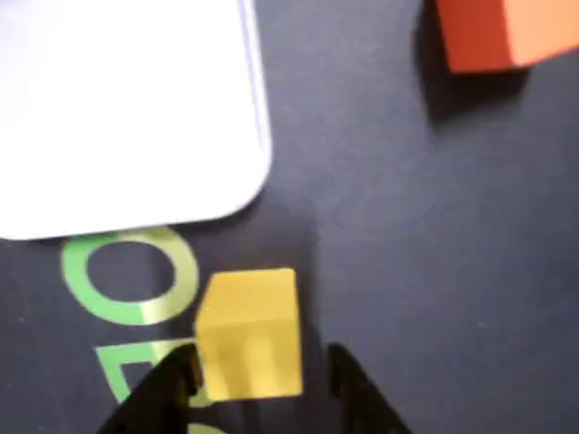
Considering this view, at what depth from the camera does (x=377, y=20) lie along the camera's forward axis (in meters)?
0.067

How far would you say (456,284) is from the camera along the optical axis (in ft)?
0.299

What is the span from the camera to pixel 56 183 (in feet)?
0.244

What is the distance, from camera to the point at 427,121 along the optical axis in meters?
0.074

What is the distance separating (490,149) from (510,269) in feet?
0.114

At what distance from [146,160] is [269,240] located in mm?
35

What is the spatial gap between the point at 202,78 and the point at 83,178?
3.6cm

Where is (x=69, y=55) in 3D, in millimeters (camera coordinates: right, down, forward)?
(-44, -32, 65)

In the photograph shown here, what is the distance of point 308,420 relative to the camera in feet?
0.377

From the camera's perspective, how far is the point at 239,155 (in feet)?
0.243

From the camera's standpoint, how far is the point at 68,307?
92mm

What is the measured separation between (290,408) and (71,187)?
9.6cm

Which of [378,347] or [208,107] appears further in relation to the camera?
[378,347]

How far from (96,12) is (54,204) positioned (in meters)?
0.043

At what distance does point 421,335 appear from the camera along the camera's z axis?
0.321 ft

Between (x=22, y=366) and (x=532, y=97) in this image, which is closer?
(x=532, y=97)

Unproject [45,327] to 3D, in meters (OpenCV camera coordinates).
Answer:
(-0.071, 0.032, 0.095)

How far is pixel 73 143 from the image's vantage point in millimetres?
72

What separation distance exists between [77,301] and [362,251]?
8.1 cm

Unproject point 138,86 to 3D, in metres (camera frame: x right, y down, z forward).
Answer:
(-0.031, -0.027, 0.068)

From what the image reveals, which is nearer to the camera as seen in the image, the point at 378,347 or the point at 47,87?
the point at 47,87
